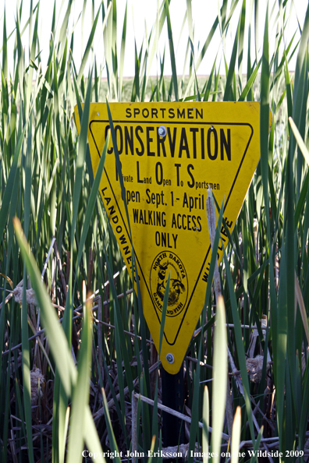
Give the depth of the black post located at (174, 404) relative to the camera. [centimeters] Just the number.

97.7

